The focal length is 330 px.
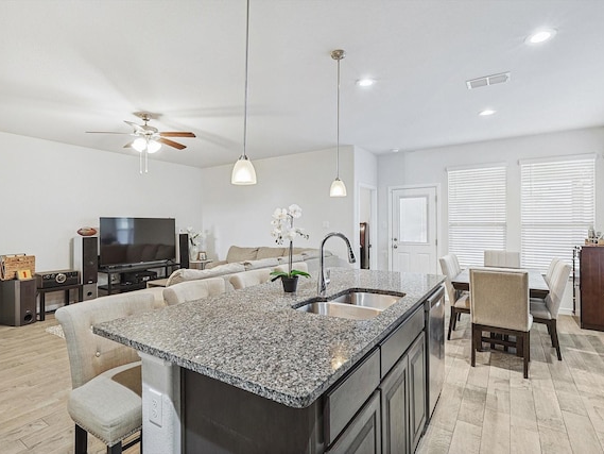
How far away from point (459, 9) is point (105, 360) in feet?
9.71

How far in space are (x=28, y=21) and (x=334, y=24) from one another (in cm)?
207

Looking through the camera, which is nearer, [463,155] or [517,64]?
[517,64]

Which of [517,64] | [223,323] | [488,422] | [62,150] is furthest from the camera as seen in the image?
[62,150]

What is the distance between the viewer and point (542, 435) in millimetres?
2208

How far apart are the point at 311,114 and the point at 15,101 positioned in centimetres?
327

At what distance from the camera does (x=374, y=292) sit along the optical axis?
88.9 inches

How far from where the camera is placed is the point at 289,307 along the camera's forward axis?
175cm

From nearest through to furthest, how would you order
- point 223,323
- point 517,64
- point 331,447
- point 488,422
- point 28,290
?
point 331,447
point 223,323
point 488,422
point 517,64
point 28,290

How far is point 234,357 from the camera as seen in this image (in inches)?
42.5

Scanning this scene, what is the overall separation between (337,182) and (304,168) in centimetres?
259

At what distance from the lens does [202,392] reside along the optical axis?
3.88ft

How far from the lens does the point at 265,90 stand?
133 inches

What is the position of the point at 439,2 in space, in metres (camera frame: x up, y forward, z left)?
(1.38, 2.07, -0.85)

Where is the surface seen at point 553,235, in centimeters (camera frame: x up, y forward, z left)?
(-13, 515, -383)

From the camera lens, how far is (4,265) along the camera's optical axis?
14.6 feet

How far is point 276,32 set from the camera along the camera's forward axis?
237 cm

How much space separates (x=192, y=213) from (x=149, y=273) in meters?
1.85

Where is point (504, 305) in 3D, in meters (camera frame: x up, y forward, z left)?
(-0.72, 3.08, -1.85)

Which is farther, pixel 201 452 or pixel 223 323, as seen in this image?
pixel 223 323

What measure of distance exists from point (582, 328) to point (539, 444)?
3.05 meters

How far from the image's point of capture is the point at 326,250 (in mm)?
5833

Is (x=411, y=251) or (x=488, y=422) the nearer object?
(x=488, y=422)
